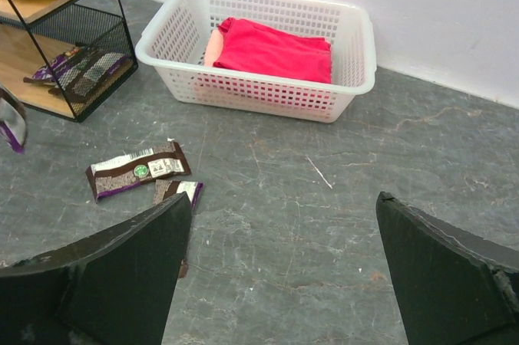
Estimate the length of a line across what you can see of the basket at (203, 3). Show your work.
Physical size ≈ 35.2 cm
Opposite edges: (142, 33), (376, 67)
Apparent size = √((376 − 142)² + (67 − 33)²) = 236 px
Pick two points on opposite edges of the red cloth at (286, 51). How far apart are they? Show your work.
Physical size ≈ 19.2 cm
Opposite edges: (223, 42), (330, 58)
Apparent size = √((330 − 223)² + (58 − 42)²) = 108 px
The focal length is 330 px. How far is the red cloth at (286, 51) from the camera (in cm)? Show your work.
Depth = focal length × physical size / apparent size = 330 × 19.2 / 108 = 58.7 cm
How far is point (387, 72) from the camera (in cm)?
66.6
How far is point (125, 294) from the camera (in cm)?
8.9
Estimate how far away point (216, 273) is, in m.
0.386
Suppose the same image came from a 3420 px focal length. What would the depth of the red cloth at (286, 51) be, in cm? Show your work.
Depth = focal length × physical size / apparent size = 3420 × 19.2 / 108 = 608.0 cm
